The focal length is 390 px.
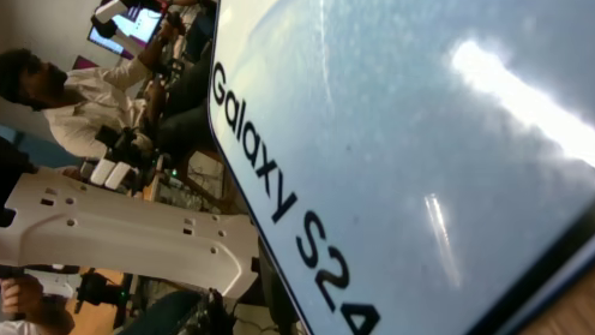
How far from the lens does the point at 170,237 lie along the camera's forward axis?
0.32 meters

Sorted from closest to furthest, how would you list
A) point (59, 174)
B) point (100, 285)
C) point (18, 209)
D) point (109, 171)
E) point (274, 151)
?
point (274, 151) → point (18, 209) → point (59, 174) → point (100, 285) → point (109, 171)

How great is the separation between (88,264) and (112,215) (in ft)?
0.15

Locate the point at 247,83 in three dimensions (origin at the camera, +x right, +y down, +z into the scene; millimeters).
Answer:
(-9, -15, 70)

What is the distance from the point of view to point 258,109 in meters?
0.07

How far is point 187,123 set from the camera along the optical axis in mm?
1887

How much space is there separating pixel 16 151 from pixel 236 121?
0.31 metres

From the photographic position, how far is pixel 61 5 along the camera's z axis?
3248 millimetres

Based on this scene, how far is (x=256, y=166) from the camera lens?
6.8 cm

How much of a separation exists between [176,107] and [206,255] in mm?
1841

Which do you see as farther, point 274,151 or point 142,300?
point 142,300

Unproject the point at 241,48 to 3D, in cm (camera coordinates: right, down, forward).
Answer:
(-1.0, -2.2, 7.1)

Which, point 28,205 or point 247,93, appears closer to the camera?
point 247,93

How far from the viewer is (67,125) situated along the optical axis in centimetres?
174.7

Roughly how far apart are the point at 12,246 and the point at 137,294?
1.31 meters

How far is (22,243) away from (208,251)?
0.438 ft

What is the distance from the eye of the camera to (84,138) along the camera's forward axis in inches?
69.69

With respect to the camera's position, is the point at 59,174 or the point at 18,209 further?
the point at 59,174

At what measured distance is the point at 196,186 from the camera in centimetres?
212.7

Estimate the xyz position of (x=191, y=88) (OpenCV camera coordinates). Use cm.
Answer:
(-54.9, -41.1, 203.1)

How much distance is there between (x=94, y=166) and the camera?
180.9 cm

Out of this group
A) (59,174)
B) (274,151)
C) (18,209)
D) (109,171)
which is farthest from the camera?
(109,171)

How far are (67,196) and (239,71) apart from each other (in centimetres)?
28.1
